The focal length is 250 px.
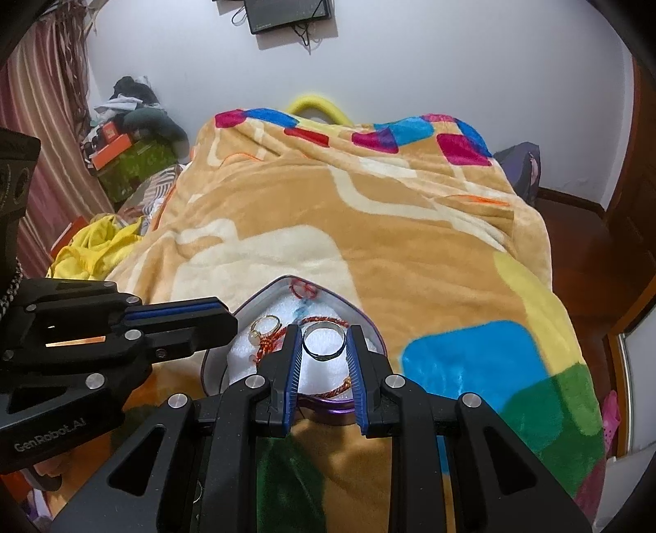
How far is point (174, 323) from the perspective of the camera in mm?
90

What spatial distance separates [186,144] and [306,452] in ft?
6.16

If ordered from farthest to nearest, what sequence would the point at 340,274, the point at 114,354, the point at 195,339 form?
1. the point at 340,274
2. the point at 195,339
3. the point at 114,354

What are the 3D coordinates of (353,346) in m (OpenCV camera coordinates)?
(0.015, 0.032, 0.104)

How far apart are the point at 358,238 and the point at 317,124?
1.847 feet

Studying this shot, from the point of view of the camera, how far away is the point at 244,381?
77 mm

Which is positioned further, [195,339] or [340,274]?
[340,274]

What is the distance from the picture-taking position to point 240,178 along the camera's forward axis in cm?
29.8

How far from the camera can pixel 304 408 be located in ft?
0.38

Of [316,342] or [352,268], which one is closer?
[316,342]

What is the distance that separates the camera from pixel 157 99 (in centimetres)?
114.9

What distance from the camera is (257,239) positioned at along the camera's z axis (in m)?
0.24

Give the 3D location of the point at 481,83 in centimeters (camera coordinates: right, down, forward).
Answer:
(79.8, -91.9, 78.5)

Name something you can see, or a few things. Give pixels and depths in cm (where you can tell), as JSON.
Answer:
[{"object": "pale stone", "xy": [255, 338], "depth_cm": 15.3}, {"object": "silver ring", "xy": [323, 343]}, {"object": "red cord", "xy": [304, 289]}, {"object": "purple heart-shaped jewelry box", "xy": [369, 326]}]

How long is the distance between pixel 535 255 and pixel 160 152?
1.91 metres

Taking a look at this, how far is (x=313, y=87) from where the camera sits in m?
1.05

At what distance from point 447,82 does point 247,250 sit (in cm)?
128.3

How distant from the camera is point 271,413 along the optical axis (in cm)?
6.8
